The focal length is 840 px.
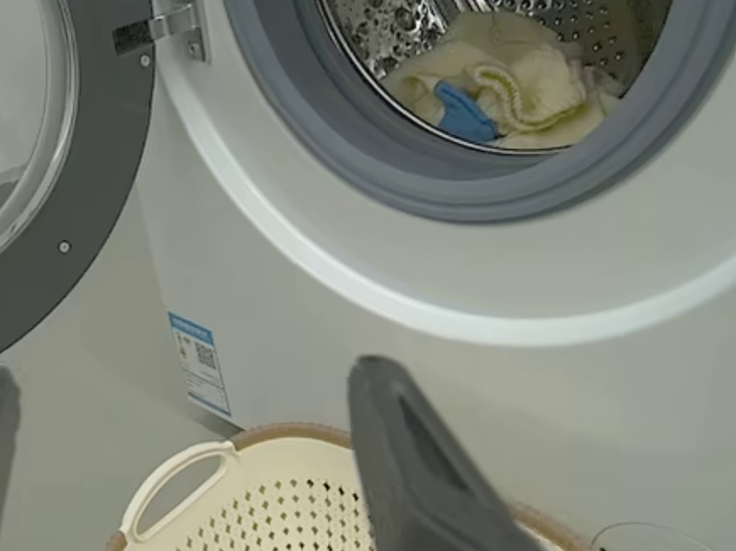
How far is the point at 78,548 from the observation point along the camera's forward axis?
692 mm

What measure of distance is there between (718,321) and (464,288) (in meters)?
0.158

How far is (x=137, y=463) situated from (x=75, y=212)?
32.6 centimetres

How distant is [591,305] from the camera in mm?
496

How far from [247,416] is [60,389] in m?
0.266

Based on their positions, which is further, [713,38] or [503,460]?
[503,460]

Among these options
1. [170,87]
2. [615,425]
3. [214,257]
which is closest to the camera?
[615,425]

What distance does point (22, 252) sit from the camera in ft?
1.736

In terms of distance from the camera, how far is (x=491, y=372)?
547mm

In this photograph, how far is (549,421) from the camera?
535 mm

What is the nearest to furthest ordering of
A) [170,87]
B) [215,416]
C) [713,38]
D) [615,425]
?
1. [713,38]
2. [615,425]
3. [170,87]
4. [215,416]

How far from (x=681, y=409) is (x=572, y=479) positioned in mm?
98

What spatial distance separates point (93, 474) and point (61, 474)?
0.111 ft

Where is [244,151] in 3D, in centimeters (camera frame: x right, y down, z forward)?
(-9.0, -9.2, 60.8)

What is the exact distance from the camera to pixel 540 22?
0.700m

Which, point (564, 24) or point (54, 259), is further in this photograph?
point (564, 24)

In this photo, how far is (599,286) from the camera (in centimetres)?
48.9

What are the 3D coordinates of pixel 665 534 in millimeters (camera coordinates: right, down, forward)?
(168, 150, 522)

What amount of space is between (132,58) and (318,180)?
5.99 inches

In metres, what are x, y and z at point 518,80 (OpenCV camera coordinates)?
(0.107, -0.143, 0.642)

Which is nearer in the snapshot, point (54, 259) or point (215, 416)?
point (54, 259)

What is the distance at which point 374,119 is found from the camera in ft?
1.887

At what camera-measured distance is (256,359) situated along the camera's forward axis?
2.321 ft
